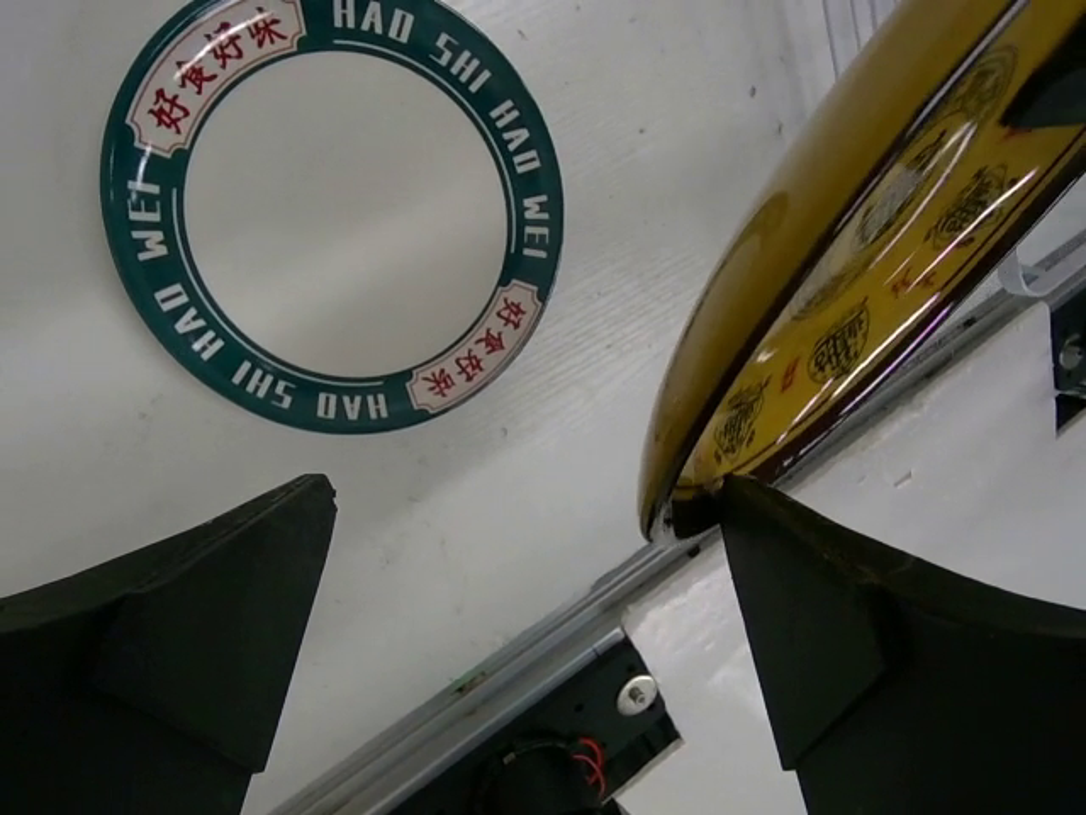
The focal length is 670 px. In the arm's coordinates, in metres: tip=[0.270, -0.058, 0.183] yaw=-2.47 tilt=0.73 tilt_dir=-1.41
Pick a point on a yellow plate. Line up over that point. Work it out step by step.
Yellow plate: pixel (817, 348)
Where the gripper would land: (386, 363)
Gap right in the image ~ 0.075 m
Gap up in the image ~ 0.029 m
Image right, in the arm's axes = (cos(yaw), sin(yaw)) = (cos(-2.47), sin(-2.47)) = (-0.783, -0.622)
Image up, in the arm's axes = (-sin(yaw), cos(yaw)) = (0.622, -0.783)
Move = gap right * image right + gap up * image up = 0.075 * (-0.783, -0.622) + 0.029 * (0.622, -0.783) = (-0.041, -0.069) m
New position = tip + move = (0.270, -0.058) + (-0.041, -0.069) = (0.229, -0.127) m
Length of the move = sqrt((-0.041)**2 + (-0.069)**2) = 0.080 m
Already lined up (within 0.02 m)? 0.080 >= 0.02, so no
